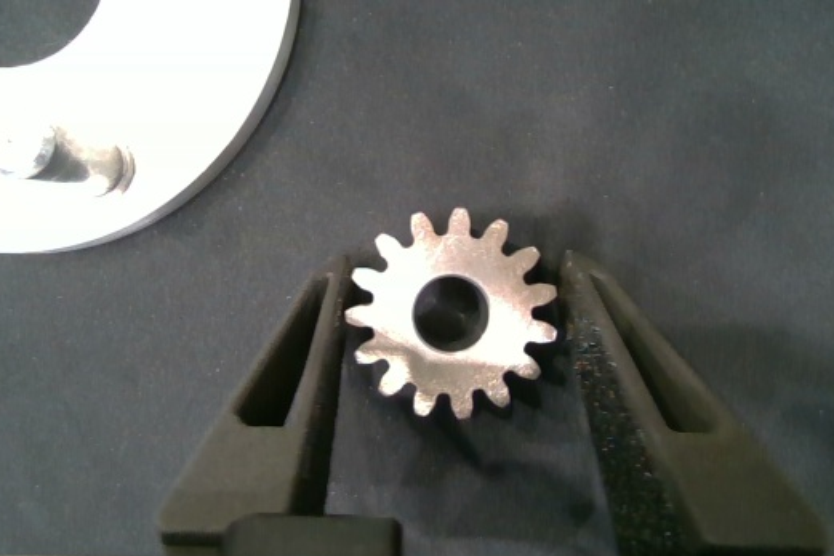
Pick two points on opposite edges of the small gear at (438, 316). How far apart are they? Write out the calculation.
Actual size ≈ 3.8 cm
Endpoints: (376, 332), (554, 287)
Size in pixels = √((554 - 376)² + (332 - 287)²) = 184 px
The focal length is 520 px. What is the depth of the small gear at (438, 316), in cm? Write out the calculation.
Depth = focal length × actual size / size in pixels = 520 × 3.8 / 184 = 10.7 cm
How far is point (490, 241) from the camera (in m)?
0.107
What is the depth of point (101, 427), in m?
0.133
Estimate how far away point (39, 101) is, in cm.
12.3
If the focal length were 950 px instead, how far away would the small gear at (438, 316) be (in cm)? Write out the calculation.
Depth = focal length × actual size / size in pixels = 950 × 3.8 / 184 = 19.6 cm
